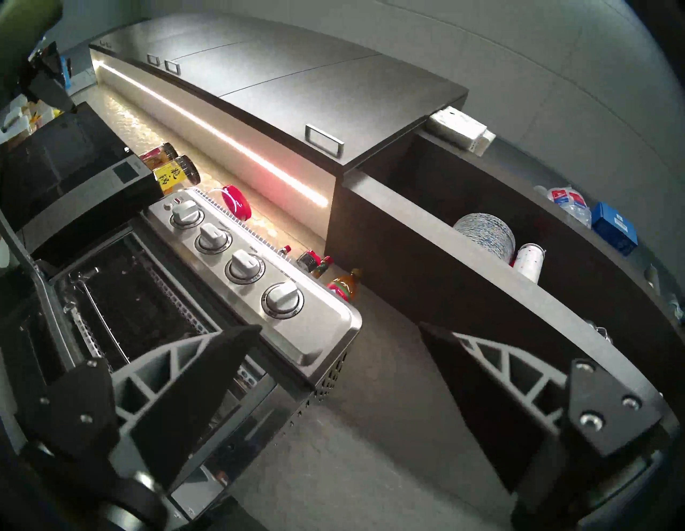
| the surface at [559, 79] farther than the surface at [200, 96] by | 0.401 meters. |
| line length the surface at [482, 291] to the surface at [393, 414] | 0.354 meters. |
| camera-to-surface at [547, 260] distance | 0.739 meters. |
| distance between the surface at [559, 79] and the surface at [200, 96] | 1.798 meters. |
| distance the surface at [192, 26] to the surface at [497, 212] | 1.853 meters. |
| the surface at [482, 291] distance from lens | 0.513 meters. |
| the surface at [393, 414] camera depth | 0.590 meters. |
